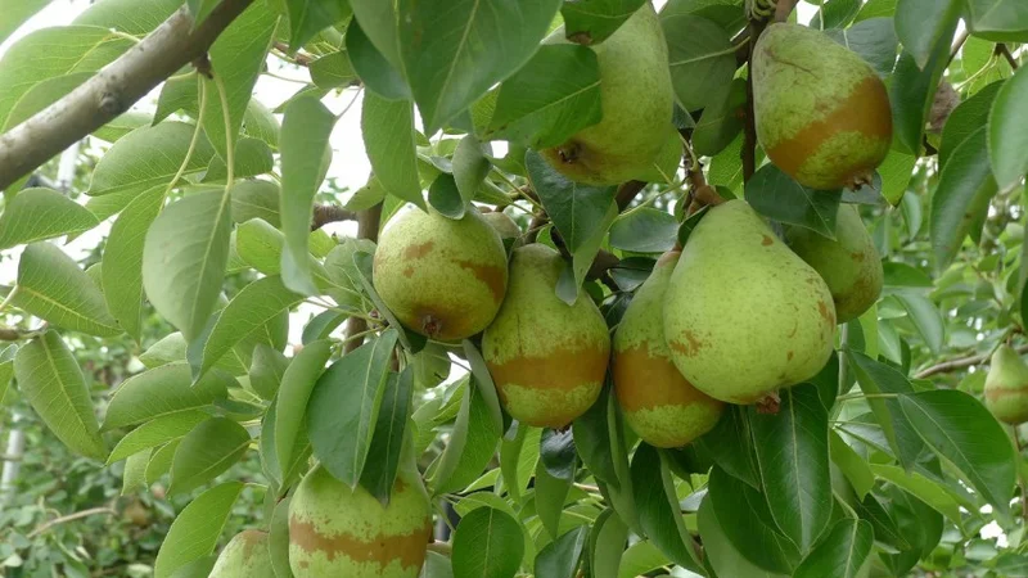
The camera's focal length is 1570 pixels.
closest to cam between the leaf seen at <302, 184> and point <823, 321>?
The leaf seen at <302, 184>.
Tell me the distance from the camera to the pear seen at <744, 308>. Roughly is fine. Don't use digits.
Seven hundred sixty-six millimetres.
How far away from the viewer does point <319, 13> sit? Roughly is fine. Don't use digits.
Six hundred sixty-six millimetres.
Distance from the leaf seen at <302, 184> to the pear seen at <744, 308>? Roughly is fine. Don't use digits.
Two hundred thirty millimetres.
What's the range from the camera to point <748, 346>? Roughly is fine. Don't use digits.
Seven hundred fifty-nine millimetres.
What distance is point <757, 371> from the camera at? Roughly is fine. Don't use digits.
Seven hundred sixty-one millimetres.
